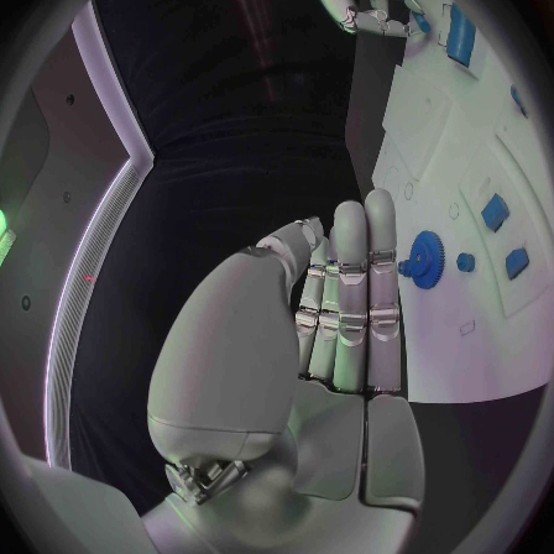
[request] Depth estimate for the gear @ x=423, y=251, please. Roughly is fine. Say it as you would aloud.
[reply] one hundred fifty-eight millimetres
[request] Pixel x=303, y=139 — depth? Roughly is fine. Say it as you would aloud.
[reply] one thousand thirty millimetres
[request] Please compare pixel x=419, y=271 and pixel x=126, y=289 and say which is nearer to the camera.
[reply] pixel x=419, y=271
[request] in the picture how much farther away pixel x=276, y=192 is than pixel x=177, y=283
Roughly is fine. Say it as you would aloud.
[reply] one hundred forty-four millimetres
